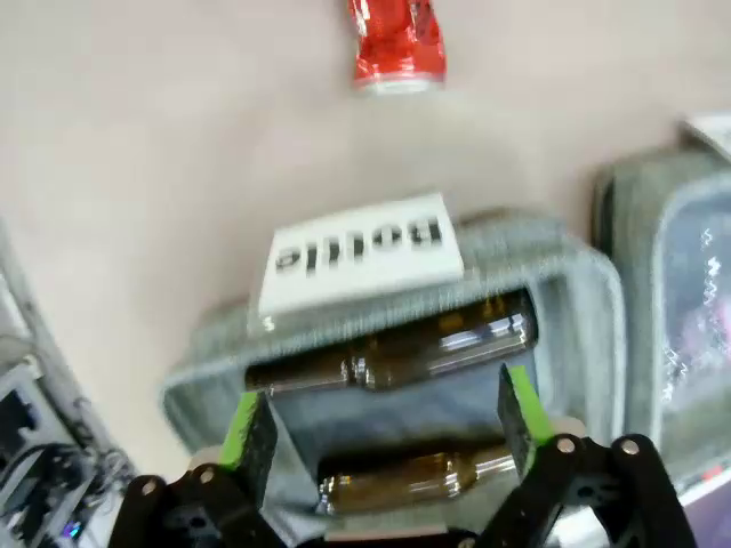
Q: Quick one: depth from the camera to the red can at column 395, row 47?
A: Roughly 18.6 cm.
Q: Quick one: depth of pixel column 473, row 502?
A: Roughly 32.0 cm.
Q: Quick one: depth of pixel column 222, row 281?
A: Roughly 28.5 cm.
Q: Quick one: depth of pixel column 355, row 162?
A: Roughly 25.5 cm.
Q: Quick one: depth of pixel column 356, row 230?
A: Roughly 24.8 cm.
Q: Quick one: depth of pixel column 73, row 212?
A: Roughly 26.4 cm.
